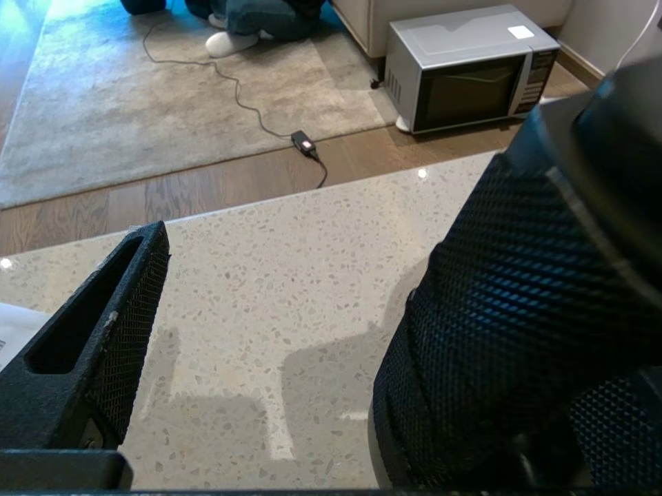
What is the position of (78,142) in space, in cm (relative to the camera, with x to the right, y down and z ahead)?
(-103.5, -43.2, 175.3)

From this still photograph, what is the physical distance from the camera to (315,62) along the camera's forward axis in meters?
2.042

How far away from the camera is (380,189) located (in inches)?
12.21

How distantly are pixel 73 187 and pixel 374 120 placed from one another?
3.826ft

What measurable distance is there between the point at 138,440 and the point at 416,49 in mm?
1555

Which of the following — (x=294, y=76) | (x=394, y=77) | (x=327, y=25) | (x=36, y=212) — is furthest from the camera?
(x=327, y=25)

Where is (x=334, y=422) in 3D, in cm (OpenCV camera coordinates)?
(0.1, 8.3, 21.0)

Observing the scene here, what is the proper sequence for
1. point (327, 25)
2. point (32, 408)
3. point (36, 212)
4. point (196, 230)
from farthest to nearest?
1. point (327, 25)
2. point (36, 212)
3. point (196, 230)
4. point (32, 408)

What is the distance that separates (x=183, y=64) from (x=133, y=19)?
663 millimetres

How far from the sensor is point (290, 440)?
20.4 centimetres

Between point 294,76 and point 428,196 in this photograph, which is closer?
point 428,196

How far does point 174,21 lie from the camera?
7.839 ft

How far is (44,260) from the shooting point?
0.909ft

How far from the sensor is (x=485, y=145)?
1635 millimetres

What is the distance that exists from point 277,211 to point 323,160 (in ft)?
4.435

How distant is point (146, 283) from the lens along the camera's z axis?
0.102m

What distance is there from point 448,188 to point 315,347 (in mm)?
147

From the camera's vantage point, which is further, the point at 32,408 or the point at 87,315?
the point at 87,315

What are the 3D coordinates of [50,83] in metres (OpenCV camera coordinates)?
(-1.354, -0.795, 2.051)

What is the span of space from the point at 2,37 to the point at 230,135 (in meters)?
1.766

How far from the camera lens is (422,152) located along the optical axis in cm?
162.8

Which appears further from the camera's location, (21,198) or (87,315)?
(21,198)

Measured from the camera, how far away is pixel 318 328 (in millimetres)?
243
